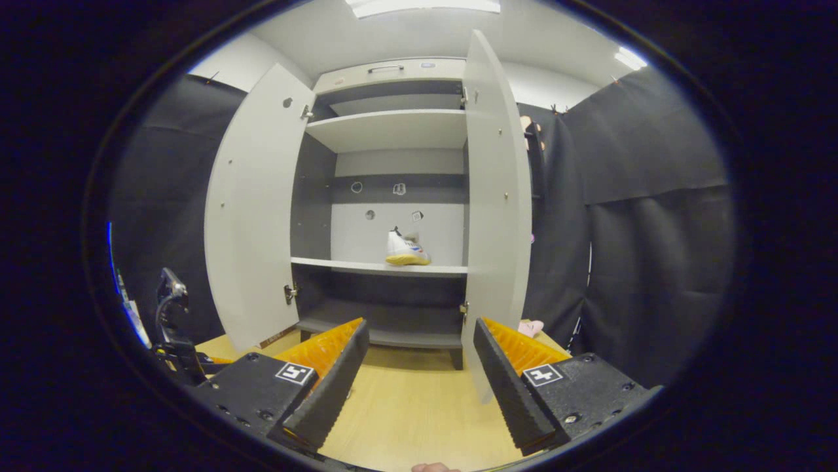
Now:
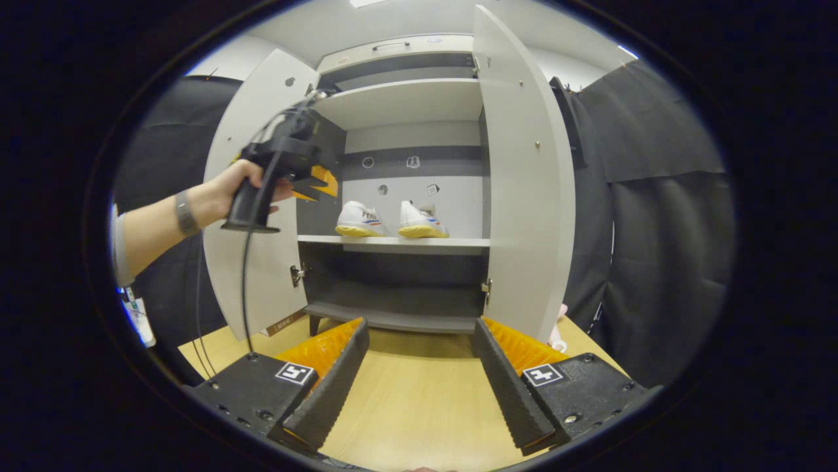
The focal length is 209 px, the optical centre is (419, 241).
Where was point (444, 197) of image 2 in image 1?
[428, 224]
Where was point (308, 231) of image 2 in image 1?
[300, 253]
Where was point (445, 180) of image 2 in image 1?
[429, 207]
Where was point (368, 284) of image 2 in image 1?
[355, 303]
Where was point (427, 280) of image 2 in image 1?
[411, 300]
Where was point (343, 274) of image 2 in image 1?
[331, 293]
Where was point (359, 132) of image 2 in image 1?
[349, 156]
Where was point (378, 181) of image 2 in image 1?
[365, 206]
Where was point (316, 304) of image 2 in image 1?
[307, 321]
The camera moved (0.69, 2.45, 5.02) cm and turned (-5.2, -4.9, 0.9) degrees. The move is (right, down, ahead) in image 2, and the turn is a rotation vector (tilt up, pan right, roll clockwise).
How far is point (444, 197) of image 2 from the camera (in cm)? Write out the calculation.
In image 1: (428, 224)
Lens distortion: small
Without the rotation = (428, 224) rotated by (5.2, 4.9, -0.9) degrees = (446, 204)
Parallax in y = 204 - 197 = 7 px, too small to triangulate
Estimated depth ~ 66.5 cm
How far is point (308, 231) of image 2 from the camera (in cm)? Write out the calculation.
In image 1: (300, 253)
Lens distortion: too large to triangulate
Estimated depth ~ 52.5 cm
